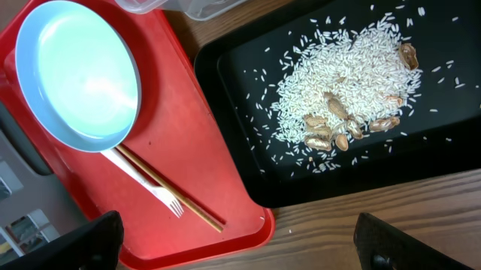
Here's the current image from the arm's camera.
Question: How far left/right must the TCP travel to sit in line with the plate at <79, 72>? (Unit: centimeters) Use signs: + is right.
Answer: -21.0

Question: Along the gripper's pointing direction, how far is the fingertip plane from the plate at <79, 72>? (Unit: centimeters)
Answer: 24.8

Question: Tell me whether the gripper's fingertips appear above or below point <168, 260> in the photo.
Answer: above

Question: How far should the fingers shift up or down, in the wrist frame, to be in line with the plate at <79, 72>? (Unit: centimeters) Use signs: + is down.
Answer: -1.4

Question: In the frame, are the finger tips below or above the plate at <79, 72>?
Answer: below

